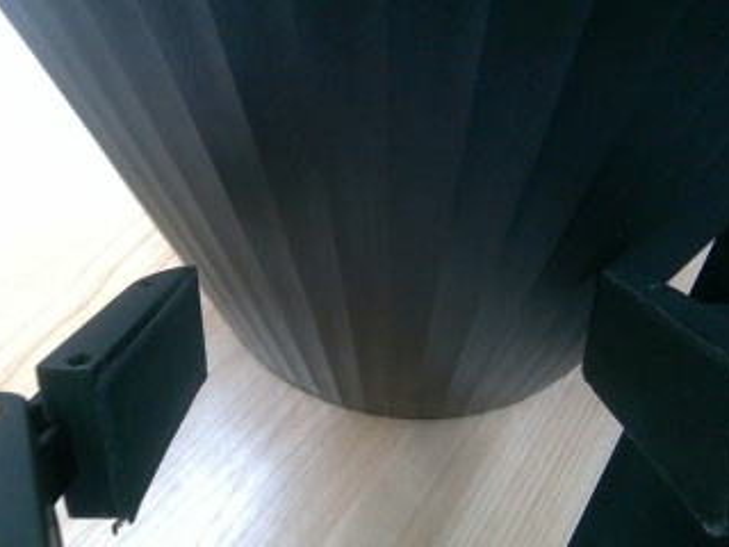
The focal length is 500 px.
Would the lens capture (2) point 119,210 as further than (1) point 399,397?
Yes

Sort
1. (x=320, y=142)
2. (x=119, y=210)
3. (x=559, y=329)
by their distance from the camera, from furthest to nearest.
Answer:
(x=119, y=210) → (x=559, y=329) → (x=320, y=142)

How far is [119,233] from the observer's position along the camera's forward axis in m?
0.24

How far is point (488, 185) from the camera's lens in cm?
7.1

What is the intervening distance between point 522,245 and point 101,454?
7.1cm

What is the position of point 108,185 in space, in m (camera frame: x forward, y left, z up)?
(0.260, 0.137, 0.047)

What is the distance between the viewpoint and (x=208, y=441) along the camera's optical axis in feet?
0.60

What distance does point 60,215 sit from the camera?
0.25 m

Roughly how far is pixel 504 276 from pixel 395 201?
1.09 inches

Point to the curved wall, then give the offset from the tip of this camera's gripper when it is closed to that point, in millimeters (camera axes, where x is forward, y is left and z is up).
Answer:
(404, 229), offset (-36, 0, 14)

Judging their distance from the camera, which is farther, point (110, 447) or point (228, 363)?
point (228, 363)

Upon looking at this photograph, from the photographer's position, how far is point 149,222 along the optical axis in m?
0.24

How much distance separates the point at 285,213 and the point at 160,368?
0.03 meters

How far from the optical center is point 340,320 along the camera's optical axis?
0.348 ft

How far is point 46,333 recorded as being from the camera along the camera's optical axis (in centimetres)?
21.2

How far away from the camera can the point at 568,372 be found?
0.18 m

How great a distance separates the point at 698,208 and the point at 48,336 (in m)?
0.24

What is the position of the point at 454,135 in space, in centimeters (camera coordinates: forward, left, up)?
(6.4, -1.2, 1.8)
